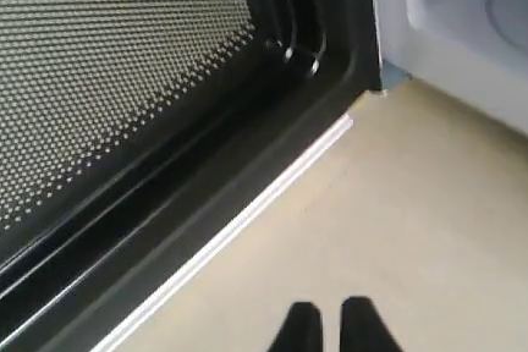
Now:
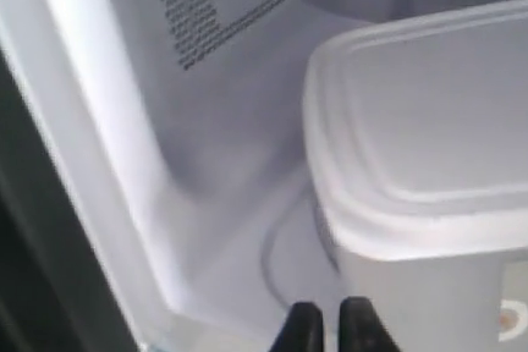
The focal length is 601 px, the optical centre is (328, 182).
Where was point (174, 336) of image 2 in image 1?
[407, 48]
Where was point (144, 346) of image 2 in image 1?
[382, 52]
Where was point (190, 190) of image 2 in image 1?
out of view
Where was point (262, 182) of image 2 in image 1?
out of view
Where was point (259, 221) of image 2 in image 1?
out of view
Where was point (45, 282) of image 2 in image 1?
out of view
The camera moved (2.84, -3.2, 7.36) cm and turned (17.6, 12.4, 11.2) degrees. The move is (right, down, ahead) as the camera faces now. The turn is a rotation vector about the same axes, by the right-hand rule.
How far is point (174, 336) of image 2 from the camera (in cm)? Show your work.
In image 1: (407, 48)
Lens distortion: small
With the camera's turn undone = (407, 48) rotated by (-17.6, -12.4, -11.2) degrees = (267, 235)
Shift in y = 235 - 336 = -101 px
Pixels from centre = 235 - 182 = 53 px
Depth = (focal length * move down - pixels from centre * move ahead) / shift = (601 * (-3.2) - 53 * 7.36) / (-101) = (-1923.2 - 390.08) / (-101) = -2313.28 / (-101) = 22.9 cm
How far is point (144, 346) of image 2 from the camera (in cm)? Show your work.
In image 1: (382, 52)
Lens distortion: small
With the camera's turn undone = (382, 52) rotated by (-17.6, -12.4, -11.2) degrees = (243, 243)
Shift in y = 243 - 346 = -103 px
Pixels from centre = 243 - 182 = 61 px
Depth = (focal length * move down - pixels from centre * move ahead) / shift = (601 * (-3.2) - 61 * 7.36) / (-103) = (-1923.2 - 448.96) / (-103) = -2372.16 / (-103) = 23.0 cm
